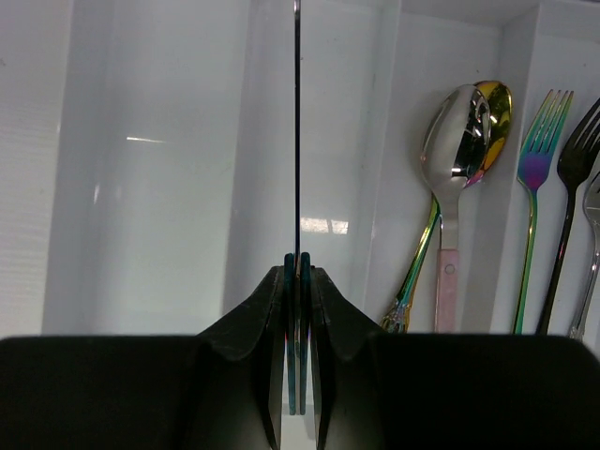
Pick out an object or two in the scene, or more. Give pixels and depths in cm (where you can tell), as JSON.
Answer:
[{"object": "pink handle", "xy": [447, 291], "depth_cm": 23.5}, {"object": "iridescent fork", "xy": [539, 159], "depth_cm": 23.8}, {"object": "gold spoon", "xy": [494, 98], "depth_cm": 20.5}, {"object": "teal-handled knife", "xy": [297, 141]}, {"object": "dark fork", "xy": [574, 192], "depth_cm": 24.4}, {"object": "white tray", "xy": [389, 141], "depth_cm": 23.4}]

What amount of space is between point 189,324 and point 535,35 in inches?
10.56

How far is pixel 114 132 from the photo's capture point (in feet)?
0.731

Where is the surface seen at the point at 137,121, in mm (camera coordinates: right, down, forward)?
(-97, -62, 223)

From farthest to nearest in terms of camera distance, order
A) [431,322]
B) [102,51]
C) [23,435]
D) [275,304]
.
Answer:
[431,322], [102,51], [275,304], [23,435]

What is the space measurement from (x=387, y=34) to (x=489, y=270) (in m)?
0.159

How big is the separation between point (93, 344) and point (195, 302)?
8.30 inches

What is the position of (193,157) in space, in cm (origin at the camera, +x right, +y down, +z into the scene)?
(-6.4, -4.0, 22.7)

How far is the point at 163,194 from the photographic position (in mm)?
229

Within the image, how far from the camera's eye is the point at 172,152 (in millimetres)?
226

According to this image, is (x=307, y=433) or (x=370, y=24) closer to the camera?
(x=370, y=24)

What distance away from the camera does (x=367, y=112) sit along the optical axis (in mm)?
231

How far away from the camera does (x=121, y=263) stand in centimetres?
23.1

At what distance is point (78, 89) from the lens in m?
0.220

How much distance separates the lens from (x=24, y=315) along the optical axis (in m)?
0.232

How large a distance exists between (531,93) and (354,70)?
0.112 metres

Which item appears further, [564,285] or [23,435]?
[564,285]

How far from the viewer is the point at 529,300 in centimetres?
25.1
